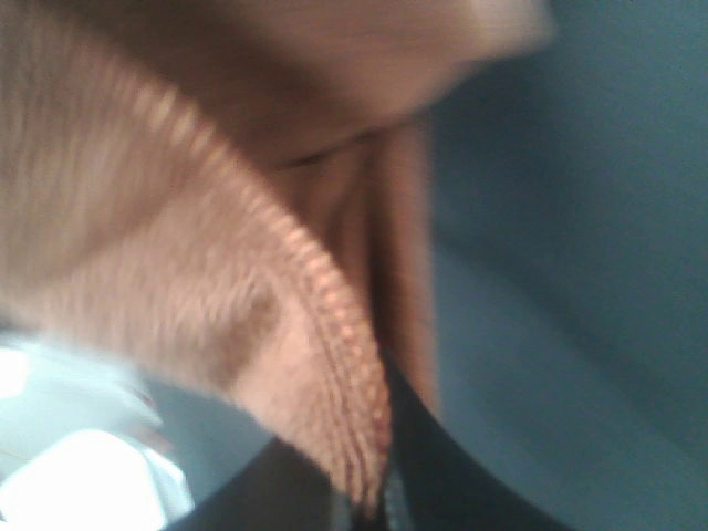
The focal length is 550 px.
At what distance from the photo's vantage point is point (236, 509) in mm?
64

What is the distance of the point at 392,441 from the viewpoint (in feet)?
0.265

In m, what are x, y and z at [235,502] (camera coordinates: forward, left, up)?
(0.065, 0.014, -0.030)

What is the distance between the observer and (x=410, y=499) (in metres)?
0.066

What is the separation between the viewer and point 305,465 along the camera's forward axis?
0.244 feet

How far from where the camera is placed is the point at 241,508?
0.210 feet

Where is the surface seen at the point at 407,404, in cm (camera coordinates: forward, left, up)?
(9.2, -0.9, -2.6)

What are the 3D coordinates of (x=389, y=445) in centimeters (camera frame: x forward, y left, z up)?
(8.0, -0.5, -2.9)

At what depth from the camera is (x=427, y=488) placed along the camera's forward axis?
0.225 ft

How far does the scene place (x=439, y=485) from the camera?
0.070m

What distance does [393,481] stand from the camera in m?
0.071

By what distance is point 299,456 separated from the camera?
7.7 cm
